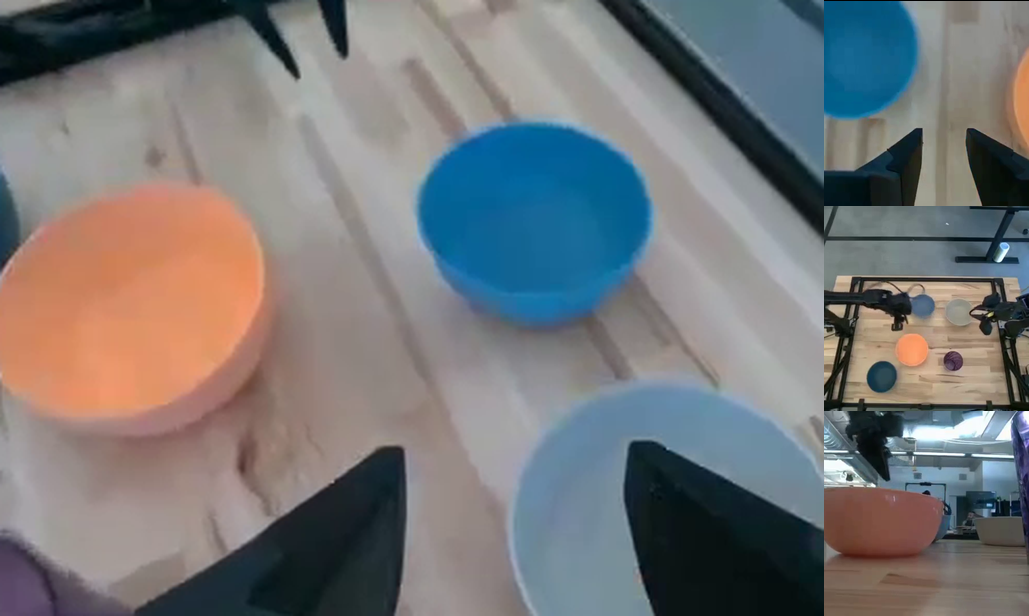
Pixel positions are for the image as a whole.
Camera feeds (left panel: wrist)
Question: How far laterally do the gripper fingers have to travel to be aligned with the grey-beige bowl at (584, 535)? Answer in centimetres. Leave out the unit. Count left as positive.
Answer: -6

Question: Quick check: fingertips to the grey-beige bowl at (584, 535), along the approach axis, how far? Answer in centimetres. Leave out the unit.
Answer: 24

